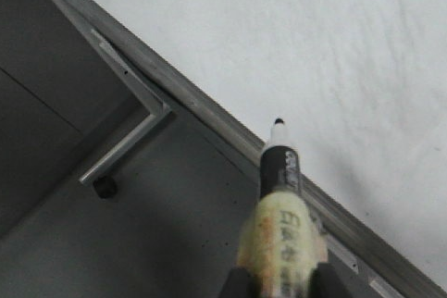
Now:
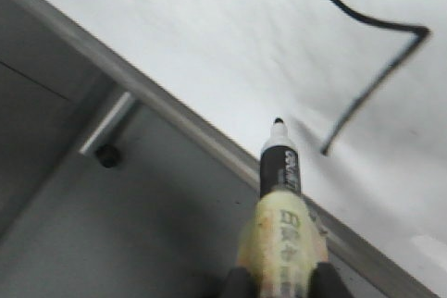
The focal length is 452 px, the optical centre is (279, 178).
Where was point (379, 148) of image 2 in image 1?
[407, 164]
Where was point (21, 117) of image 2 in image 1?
[29, 140]
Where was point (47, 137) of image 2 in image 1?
[49, 162]
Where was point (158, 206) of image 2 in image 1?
[148, 241]
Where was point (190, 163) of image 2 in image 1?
[185, 202]
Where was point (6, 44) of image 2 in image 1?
[31, 71]
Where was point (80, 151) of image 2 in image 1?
[80, 179]
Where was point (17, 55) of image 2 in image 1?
[39, 82]
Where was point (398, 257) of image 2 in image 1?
[411, 256]
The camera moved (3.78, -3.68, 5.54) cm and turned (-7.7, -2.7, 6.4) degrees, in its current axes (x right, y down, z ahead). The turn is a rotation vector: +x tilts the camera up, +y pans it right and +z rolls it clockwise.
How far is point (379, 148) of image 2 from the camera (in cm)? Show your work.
In image 1: (407, 164)
Lens distortion: small
Without the rotation = (407, 164) rotated by (7.7, 2.7, -6.4) degrees = (427, 86)
Disparity in y = 86 - 148 = -62 px
Pixels from centre = 86 - 178 = -92 px
Depth = (focal length * move down - pixels from centre * move ahead) / disparity = (452 * (-3.68) - (-92) * 5.54) / (-62) = (-1663.36 - (-509.68)) / (-62) = -1153.68 / (-62) = 18.6 cm
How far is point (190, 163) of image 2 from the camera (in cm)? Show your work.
In image 1: (185, 202)
Lens distortion: small
Without the rotation = (185, 202) rotated by (7.7, 2.7, -6.4) degrees = (207, 150)
Disparity in x = 207 - 190 = 17 px
Pixels from centre = 207 - 279 = -72 px
Depth = (focal length * move right - pixels from centre * move ahead) / disparity = (452 * 3.78 - (-72) * 5.54) / 17 = (1708.56 - (-398.88)) / 17 = 2107.44 / 17 = 124.0 cm
